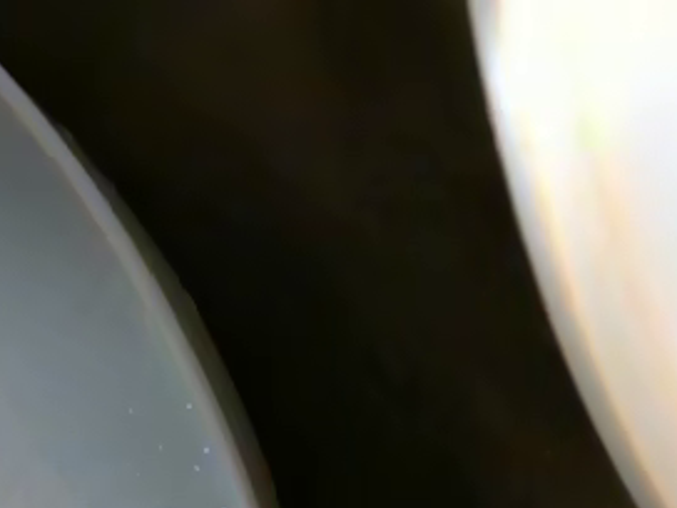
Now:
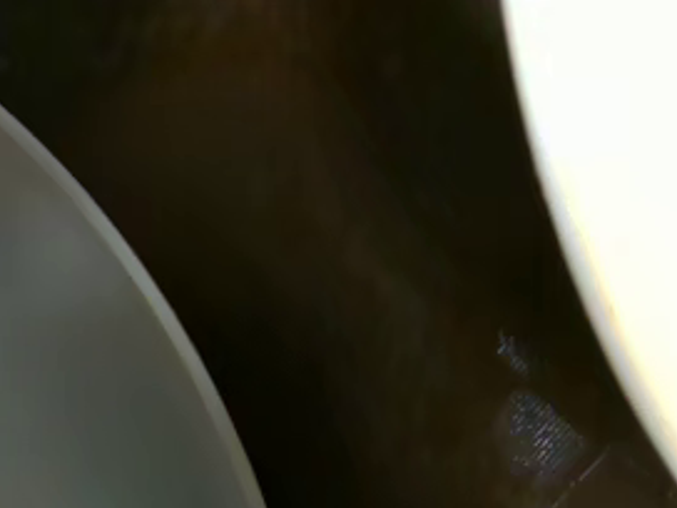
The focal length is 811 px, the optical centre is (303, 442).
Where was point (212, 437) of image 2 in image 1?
[170, 377]
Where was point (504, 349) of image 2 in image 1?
moved
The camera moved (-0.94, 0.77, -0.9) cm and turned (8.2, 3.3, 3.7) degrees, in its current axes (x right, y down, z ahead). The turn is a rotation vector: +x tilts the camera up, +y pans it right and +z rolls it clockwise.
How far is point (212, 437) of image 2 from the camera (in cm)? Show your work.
Match in image 1: (170, 377)
Lens distortion: small
With the camera's turn undone = (170, 377) rotated by (-8.2, -3.3, -3.7) degrees = (121, 503)
Parallax in x = 121 − 212 = -91 px
Pixels from centre = 121 − 303 = -182 px
Depth = (focal length × move right − pixels from centre × move ahead) ÷ parallax = (811 × (-0.94) − (-182) × (-0.9)) ÷ (-91) = (-762.34 − 163.8) ÷ (-91) = -926.14 ÷ (-91) = 10.2 cm
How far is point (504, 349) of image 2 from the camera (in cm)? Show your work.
Match in image 1: it moved, so can't triangulate
Depth by eye ≈ 9.4 cm
